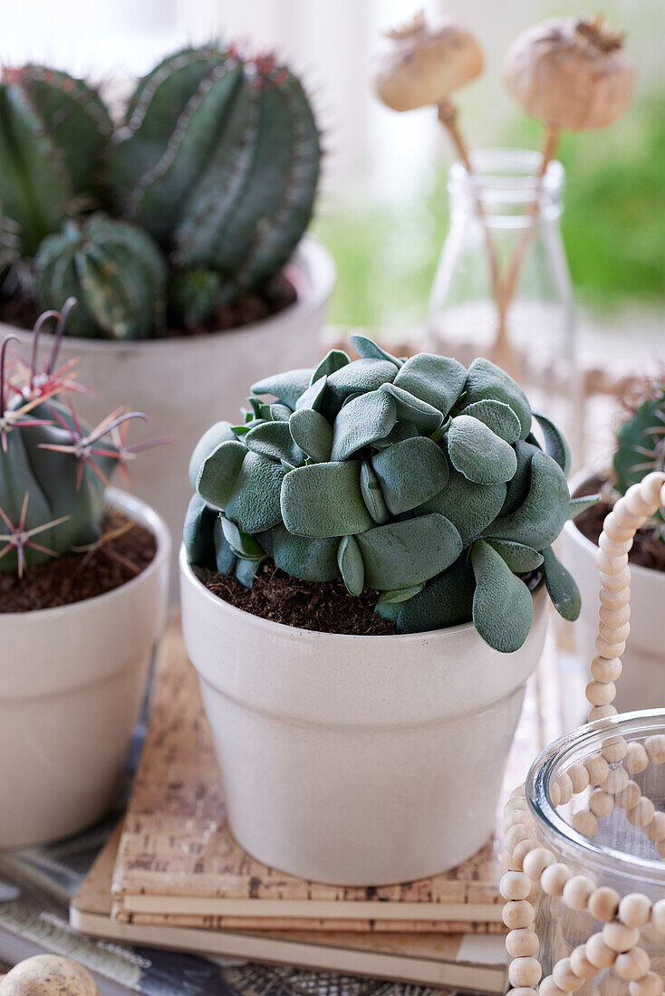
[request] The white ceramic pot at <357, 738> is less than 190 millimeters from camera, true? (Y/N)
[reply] N.
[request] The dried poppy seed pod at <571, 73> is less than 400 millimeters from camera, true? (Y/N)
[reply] N.
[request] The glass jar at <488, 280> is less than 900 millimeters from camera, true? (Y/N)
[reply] Y.
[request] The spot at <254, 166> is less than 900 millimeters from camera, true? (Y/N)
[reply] Y.
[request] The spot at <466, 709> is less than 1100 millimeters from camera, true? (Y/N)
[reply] Y.
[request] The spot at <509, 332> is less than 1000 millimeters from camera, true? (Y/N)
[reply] Y.
